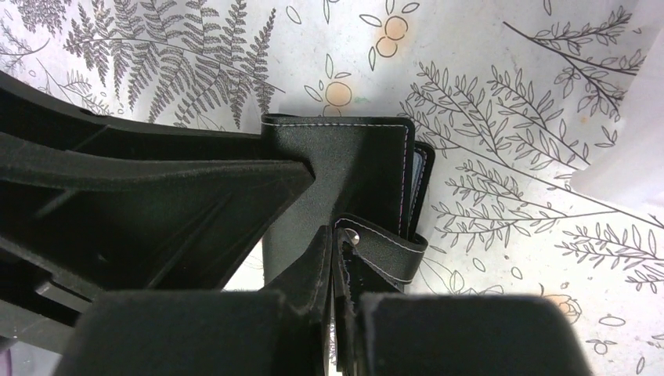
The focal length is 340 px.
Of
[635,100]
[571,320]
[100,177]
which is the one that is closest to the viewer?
[100,177]

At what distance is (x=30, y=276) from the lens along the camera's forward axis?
9.5 cm

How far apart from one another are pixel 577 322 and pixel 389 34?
0.14 m

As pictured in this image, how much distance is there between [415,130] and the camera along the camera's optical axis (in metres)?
0.15

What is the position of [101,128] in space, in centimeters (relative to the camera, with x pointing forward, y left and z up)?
(12.7, 8.8, 2.4)

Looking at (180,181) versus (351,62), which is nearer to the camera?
(180,181)

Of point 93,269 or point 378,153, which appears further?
point 378,153

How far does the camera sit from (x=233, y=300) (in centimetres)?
3.3

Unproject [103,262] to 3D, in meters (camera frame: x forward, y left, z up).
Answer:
(0.105, 0.073, -0.022)

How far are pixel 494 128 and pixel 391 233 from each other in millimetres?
59

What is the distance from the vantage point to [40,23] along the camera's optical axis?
0.22m

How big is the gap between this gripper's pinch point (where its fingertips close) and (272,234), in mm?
36

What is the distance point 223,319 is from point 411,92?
0.426 feet

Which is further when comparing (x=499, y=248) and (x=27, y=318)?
(x=499, y=248)

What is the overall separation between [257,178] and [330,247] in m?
0.04

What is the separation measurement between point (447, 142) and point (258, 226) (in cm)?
8.6

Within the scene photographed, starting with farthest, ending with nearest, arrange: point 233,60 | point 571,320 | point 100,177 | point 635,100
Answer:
point 233,60
point 571,320
point 635,100
point 100,177

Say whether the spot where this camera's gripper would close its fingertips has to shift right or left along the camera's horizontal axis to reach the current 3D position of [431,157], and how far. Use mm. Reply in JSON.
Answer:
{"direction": "right", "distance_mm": 42}

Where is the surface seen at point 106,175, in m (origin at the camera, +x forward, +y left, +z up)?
(0.096, 0.065, 0.005)

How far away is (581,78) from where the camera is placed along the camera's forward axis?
0.12 meters

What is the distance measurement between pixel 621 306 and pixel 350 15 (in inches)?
6.40

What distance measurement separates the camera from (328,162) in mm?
147

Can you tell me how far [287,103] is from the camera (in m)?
0.17

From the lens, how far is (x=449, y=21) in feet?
0.43

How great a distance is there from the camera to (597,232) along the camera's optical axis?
5.12 inches

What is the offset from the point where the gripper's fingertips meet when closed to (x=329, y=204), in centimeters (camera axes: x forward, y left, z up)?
(0.4, 0.2, 1.2)

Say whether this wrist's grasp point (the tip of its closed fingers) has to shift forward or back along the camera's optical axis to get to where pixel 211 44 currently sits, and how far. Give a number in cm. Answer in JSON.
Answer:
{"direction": "forward", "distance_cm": 2.4}
